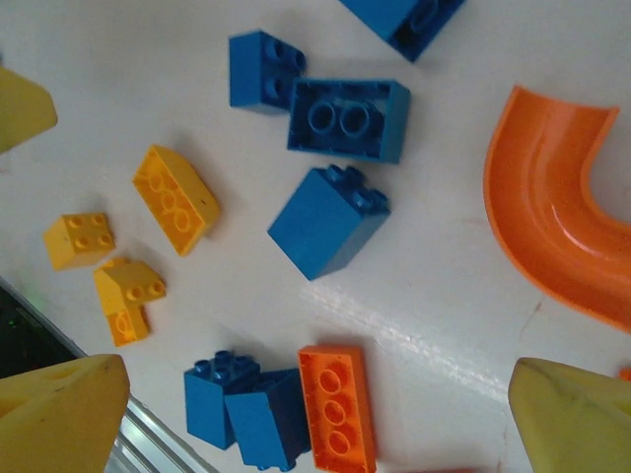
Input: Ranked by vertical place in the image, with rank 1 nearest the top edge, which of the flat orange brick seen at (338, 409) or the orange arch has the lower-numbered rank?
Output: the orange arch
Input: Suppose the orange arch stays put and the flat orange brick seen at (338, 409) is blown toward it. Would the flat orange brick seen at (338, 409) drift to the right in the photo?
Output: yes
Input: If the flat orange brick seen at (338, 409) slides left in the image, does the sideways gap between it and the orange arch get smaller?
Output: no
Input: If a sonar at the camera pinged, whose echo would come back last, the flat orange brick seen at (338, 409) or the orange arch?
Output: the flat orange brick
